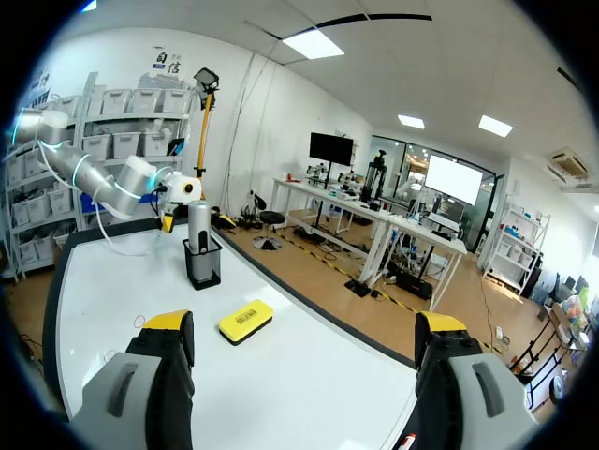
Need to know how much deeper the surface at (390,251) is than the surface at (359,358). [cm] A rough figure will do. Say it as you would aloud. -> One hundred eighty-two centimetres
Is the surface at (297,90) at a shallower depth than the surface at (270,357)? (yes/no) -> No
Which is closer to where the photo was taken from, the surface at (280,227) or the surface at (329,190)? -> The surface at (329,190)
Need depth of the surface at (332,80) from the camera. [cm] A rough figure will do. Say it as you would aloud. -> Two hundred seventy-six centimetres
